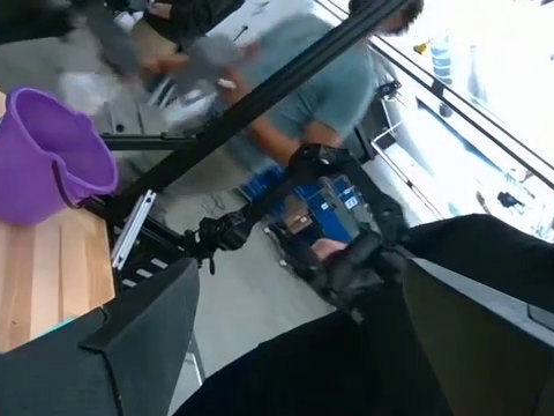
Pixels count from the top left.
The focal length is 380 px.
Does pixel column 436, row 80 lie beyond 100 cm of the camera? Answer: Yes
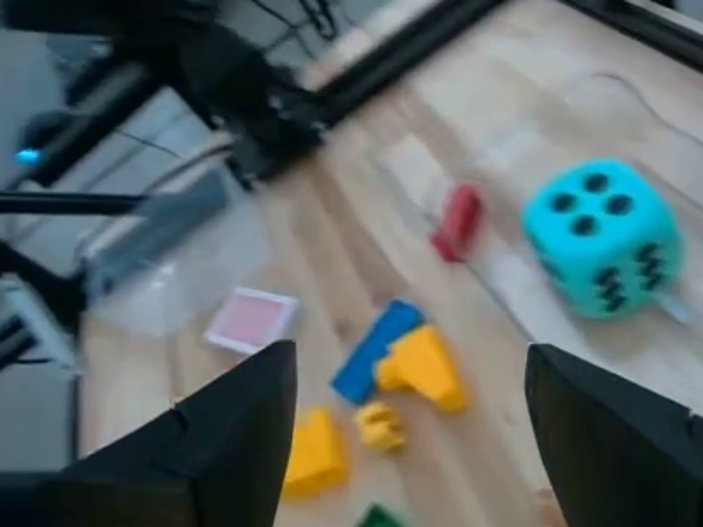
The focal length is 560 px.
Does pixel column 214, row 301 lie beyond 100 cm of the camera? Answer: No
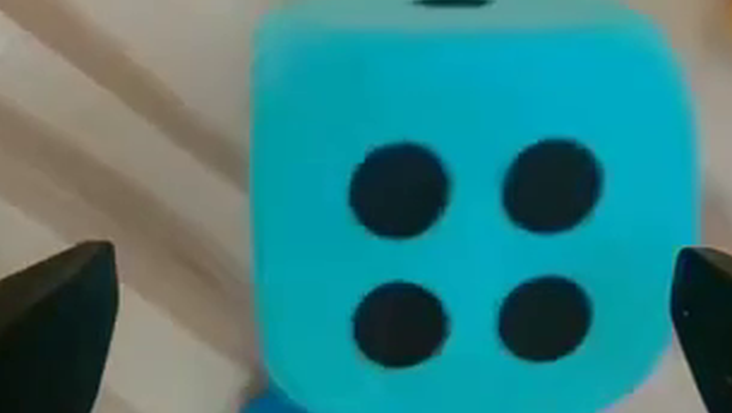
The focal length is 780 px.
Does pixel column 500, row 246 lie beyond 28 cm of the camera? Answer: No
